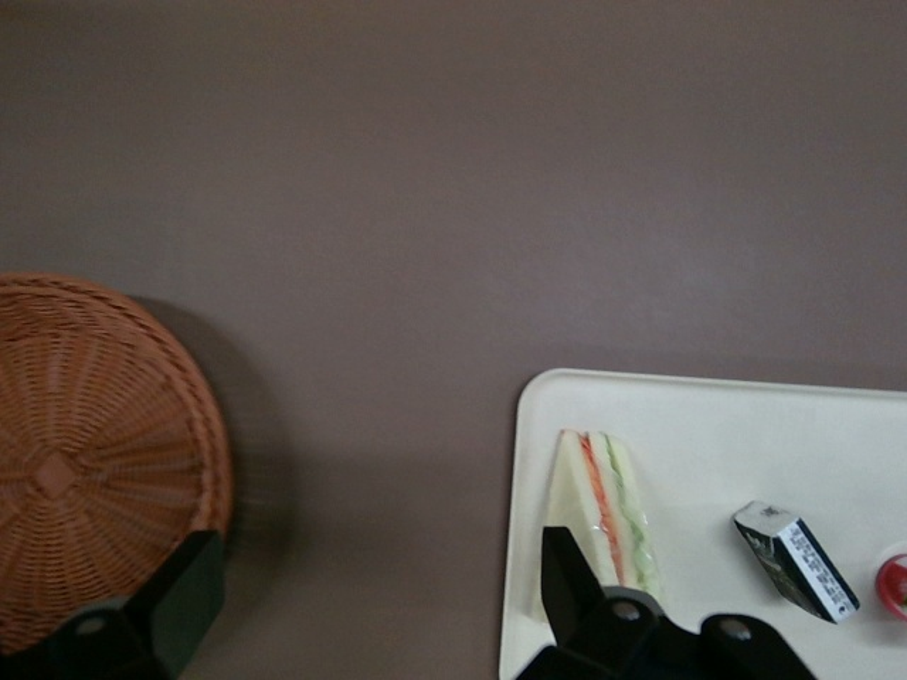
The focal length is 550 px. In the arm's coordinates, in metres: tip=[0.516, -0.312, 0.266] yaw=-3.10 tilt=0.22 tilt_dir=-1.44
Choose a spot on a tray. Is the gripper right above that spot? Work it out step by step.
Tray: pixel (737, 425)
Going straight down, the gripper lands at: (447, 434)
Error right in the image ≈ 0.226 m
Error up in the image ≈ 0.005 m
Image right, in the arm's axes = (cos(yaw), sin(yaw)) = (cos(-3.10), sin(-3.10)) = (-0.999, -0.042)
Image up, in the arm's axes = (-sin(yaw), cos(yaw)) = (0.042, -0.999)
Move = error right × image right + error up × image up = 0.226 × (-0.999, -0.042) + 0.005 × (0.042, -0.999) = (-0.226, -0.014) m
New position = tip + move = (0.516, -0.312) + (-0.226, -0.014) = (0.290, -0.326) m
Distance to move = √((-0.226)² + (-0.014)²) = 0.226 m
Lined up (within 0.02 m)? 0.226 ≥ 0.02, so no
